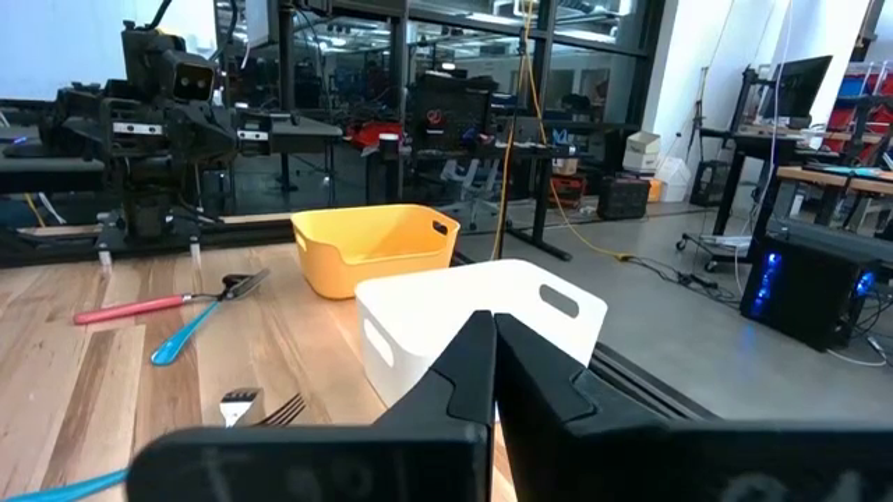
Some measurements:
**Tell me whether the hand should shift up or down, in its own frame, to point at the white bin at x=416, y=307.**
down

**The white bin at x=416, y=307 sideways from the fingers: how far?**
left 1.8 inches

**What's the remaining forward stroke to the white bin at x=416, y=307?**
11.4 inches

